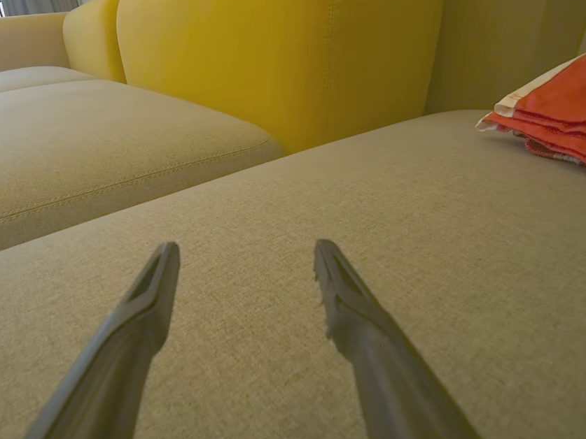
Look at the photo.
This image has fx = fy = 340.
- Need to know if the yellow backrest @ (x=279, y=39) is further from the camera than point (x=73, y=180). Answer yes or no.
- Yes
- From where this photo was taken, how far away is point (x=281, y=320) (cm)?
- 17.0 centimeters, roughly.
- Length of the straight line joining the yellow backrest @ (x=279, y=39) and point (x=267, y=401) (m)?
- It comes to 0.522 meters.
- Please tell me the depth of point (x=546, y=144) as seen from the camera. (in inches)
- 13.1 inches or so.
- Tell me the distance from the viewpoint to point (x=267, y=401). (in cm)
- The depth is 13.6 centimeters.
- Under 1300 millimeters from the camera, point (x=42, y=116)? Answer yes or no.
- Yes
